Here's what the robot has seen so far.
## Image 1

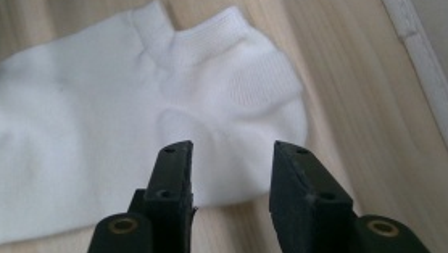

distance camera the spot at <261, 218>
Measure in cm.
That's 13.4 cm.

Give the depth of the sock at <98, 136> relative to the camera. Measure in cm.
14.3 cm or so.

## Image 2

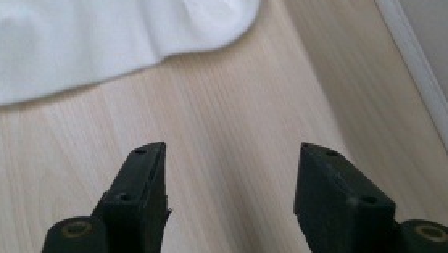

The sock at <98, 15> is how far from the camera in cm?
I'd say 17.0 cm.

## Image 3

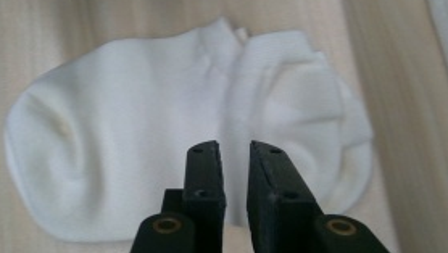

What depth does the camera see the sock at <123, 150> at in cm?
The sock at <123, 150> sits about 15.7 cm away.

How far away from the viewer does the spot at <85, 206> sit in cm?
Looks like 15.3 cm.

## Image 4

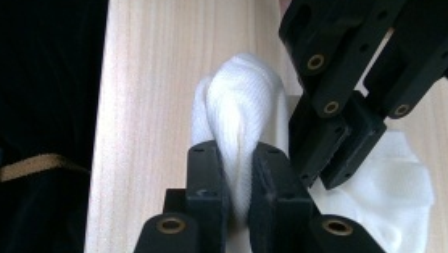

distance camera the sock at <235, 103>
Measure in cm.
Its depth is about 9.6 cm.

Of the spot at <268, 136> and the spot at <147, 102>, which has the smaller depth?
The spot at <268, 136>, by the look of it.

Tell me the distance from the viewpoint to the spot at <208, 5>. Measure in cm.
It's about 20.9 cm away.

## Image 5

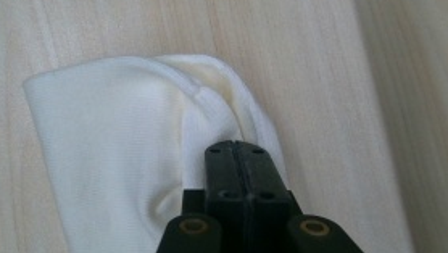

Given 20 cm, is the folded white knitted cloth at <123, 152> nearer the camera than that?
Yes.

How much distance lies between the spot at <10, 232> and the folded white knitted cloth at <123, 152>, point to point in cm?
About 6.2 cm apart.

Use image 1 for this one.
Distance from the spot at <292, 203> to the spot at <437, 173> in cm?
About 8.3 cm.

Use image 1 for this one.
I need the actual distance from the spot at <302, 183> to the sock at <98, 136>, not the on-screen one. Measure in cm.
Roughly 9.6 cm in a straight line.

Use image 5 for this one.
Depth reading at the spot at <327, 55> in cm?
Close to 13.8 cm.

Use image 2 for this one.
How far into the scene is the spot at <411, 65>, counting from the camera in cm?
Approximately 16.1 cm.

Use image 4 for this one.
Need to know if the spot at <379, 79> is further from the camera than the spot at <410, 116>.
No.

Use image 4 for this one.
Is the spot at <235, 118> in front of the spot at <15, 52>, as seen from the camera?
Yes.

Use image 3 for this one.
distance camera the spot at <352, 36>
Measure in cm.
It's 16.8 cm away.

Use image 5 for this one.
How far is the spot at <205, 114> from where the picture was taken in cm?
Somewhere near 10.9 cm.

